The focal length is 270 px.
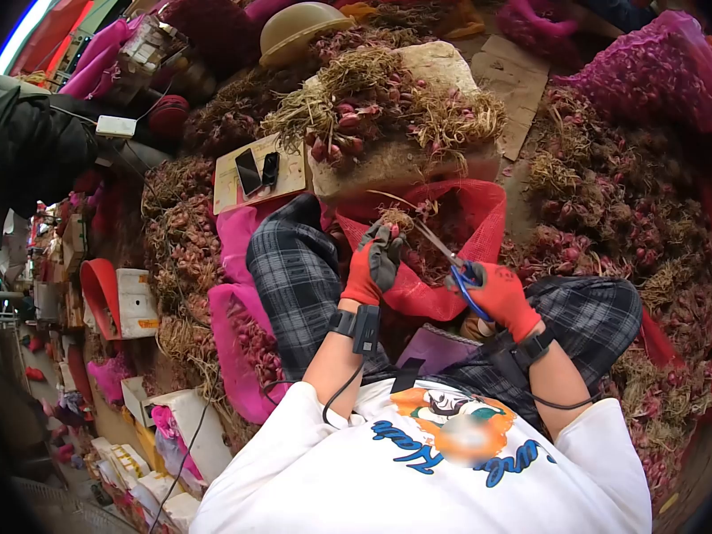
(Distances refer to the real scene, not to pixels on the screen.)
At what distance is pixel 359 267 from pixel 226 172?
73.8 centimetres

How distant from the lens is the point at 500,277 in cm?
36.1

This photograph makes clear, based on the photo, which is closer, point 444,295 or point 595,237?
point 444,295

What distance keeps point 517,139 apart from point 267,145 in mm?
854

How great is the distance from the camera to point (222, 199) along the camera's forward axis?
34.79 inches

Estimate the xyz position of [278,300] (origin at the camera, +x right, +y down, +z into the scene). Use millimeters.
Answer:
(-124, 54, 424)

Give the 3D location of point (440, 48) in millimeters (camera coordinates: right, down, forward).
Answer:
(216, -572, 518)

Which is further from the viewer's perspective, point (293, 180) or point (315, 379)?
point (293, 180)

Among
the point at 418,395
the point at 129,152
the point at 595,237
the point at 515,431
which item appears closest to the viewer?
the point at 515,431

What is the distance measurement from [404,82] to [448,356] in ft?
1.99

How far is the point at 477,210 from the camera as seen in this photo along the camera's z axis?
54.7cm

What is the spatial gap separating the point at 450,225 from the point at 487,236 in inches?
4.91

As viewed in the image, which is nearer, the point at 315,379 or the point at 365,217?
the point at 315,379

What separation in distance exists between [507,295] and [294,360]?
0.35 m

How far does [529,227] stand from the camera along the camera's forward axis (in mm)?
728

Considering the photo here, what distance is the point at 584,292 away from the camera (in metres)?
0.32

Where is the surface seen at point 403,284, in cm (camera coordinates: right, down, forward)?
(9.2, 3.3, 52.7)

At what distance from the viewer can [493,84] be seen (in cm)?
76.7

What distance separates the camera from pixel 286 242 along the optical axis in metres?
0.44

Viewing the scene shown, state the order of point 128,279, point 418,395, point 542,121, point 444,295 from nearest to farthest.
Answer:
point 418,395 → point 444,295 → point 542,121 → point 128,279

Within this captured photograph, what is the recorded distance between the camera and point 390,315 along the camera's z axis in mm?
858

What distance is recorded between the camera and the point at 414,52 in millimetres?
541

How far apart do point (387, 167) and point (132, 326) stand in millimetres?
1462
